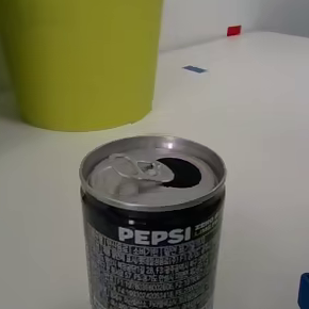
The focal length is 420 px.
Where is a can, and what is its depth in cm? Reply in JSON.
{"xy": [155, 281], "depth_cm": 14.1}
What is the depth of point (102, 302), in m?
0.16
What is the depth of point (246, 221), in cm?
29.9
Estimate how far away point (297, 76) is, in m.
0.60
